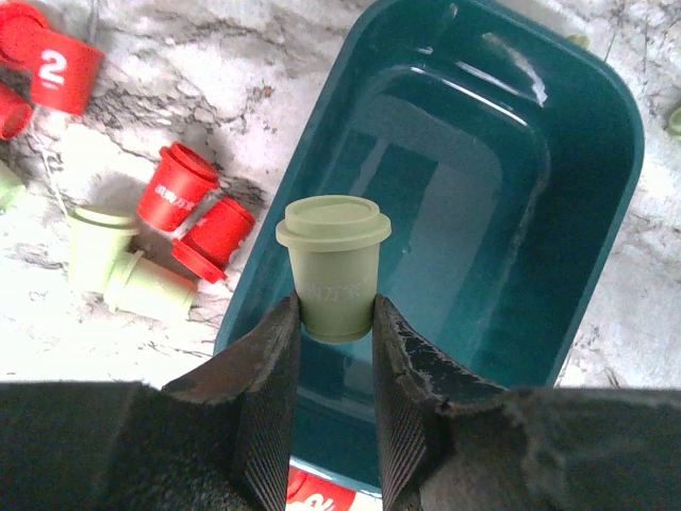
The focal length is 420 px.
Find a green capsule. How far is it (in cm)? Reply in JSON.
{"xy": [334, 266], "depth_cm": 12.4}
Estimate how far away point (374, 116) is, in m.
0.260
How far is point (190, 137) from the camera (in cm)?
25.1
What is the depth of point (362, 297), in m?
0.132
